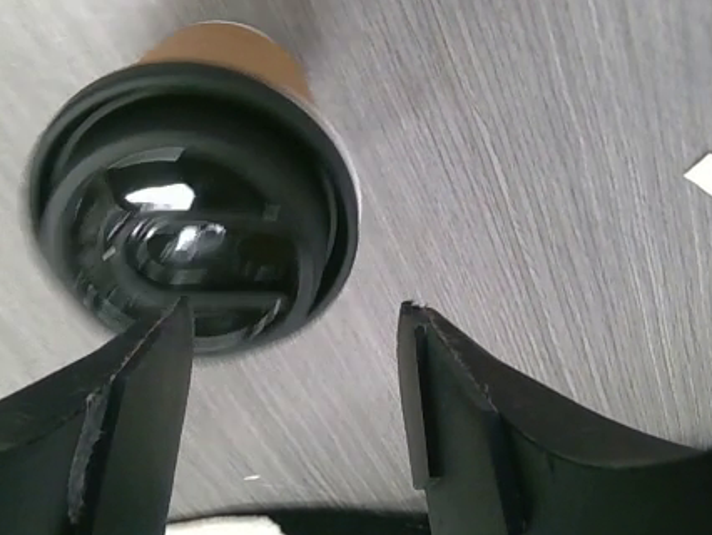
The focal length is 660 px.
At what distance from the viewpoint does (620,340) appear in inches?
13.82

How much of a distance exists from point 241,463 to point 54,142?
0.891 feet

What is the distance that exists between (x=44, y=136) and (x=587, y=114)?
0.210 m

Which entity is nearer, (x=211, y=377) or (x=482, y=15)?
(x=482, y=15)

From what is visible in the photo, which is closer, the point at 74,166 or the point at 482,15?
the point at 74,166

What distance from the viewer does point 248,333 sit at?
175mm

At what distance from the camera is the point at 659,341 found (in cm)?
35.5

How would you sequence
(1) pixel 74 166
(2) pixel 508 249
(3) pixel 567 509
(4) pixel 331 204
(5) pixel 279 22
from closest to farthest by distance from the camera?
(3) pixel 567 509
(1) pixel 74 166
(4) pixel 331 204
(5) pixel 279 22
(2) pixel 508 249

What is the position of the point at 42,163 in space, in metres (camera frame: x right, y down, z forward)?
(-0.077, -0.026, 0.154)

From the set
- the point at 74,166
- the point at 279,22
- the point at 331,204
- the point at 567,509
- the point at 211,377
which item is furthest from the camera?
the point at 211,377

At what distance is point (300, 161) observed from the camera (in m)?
0.159

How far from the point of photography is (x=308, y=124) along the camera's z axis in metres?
0.160

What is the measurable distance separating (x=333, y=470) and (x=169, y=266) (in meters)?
0.261

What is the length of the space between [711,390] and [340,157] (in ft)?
1.017

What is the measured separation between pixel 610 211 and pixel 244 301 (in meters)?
0.198

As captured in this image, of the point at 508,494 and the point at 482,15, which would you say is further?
the point at 482,15

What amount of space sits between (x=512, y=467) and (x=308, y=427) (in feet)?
0.999

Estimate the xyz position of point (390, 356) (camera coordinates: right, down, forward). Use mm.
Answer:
(17, 46, 342)

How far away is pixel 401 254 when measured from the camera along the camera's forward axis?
1.000ft

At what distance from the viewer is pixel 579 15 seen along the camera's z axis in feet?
0.811

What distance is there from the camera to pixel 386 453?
389 millimetres

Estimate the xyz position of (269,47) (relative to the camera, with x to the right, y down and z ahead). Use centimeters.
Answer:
(-2.9, -7.5, 21.8)

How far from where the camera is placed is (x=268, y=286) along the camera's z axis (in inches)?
6.52
